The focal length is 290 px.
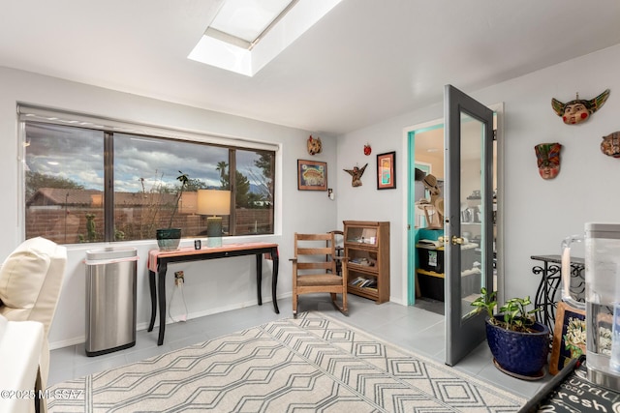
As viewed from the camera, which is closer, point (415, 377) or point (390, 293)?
point (415, 377)

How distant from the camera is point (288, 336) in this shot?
2668 millimetres

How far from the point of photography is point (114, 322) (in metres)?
2.42

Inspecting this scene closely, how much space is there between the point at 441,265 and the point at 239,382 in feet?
9.23

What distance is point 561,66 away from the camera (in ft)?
7.38

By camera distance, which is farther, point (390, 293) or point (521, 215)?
point (390, 293)

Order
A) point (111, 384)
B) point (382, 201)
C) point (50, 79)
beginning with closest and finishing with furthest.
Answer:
1. point (111, 384)
2. point (50, 79)
3. point (382, 201)

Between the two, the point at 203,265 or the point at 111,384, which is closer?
the point at 111,384

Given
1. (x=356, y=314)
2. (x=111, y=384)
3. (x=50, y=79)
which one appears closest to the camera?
(x=111, y=384)

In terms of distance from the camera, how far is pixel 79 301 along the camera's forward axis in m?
2.58

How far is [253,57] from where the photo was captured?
2371mm

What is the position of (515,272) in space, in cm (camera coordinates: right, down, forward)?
(177, 57, 252)

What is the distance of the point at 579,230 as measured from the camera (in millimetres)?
2160

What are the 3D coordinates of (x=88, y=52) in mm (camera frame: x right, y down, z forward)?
(-1584, -1103, 2090)

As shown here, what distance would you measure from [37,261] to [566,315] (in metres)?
3.11

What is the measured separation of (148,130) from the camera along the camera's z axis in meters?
2.92

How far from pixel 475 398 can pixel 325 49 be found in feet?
8.06

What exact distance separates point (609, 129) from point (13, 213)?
14.7 ft

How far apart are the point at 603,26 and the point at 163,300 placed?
3.73m

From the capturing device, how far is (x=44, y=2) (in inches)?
62.3

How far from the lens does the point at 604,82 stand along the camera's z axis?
2.06 metres

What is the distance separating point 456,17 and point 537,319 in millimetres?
2374

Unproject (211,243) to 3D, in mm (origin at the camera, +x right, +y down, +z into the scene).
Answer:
(-1041, 390, 3090)
